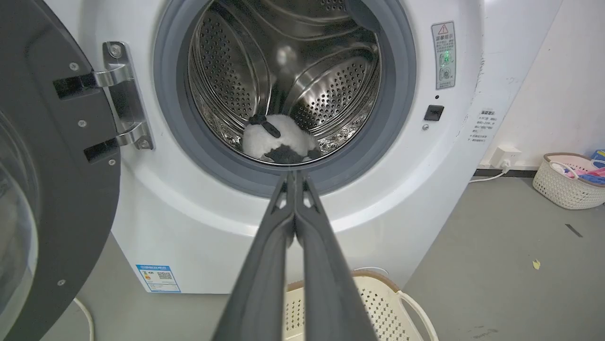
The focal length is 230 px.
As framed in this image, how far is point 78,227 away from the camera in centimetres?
26.5

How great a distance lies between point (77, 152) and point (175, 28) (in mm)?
173

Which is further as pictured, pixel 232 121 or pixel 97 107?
pixel 232 121

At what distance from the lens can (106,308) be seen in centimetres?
51.7

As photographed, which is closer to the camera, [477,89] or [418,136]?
[477,89]

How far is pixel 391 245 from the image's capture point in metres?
0.451

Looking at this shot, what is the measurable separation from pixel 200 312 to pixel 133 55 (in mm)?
536

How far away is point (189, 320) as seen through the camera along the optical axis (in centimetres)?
51.2

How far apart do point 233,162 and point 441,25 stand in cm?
36.0

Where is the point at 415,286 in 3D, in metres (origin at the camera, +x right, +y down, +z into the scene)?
(0.319, 0.324, 0.607)

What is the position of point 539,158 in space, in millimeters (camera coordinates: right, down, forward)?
(1154, -33, 1030)

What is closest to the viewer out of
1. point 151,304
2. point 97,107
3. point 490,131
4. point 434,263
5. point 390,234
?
point 97,107

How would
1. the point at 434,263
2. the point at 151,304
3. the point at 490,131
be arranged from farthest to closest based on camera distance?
1. the point at 434,263
2. the point at 151,304
3. the point at 490,131

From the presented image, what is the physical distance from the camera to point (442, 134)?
338 millimetres

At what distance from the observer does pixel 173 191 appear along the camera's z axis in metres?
0.382

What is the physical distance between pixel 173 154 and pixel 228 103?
0.384m

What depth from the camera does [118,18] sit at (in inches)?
9.81

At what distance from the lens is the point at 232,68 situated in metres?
0.651

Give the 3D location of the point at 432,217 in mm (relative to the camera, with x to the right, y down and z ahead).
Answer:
(244, 94, 411)

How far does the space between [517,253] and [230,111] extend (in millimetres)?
1025

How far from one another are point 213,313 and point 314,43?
28.49 inches

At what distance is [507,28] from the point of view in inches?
9.68

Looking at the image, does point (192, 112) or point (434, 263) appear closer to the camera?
point (192, 112)
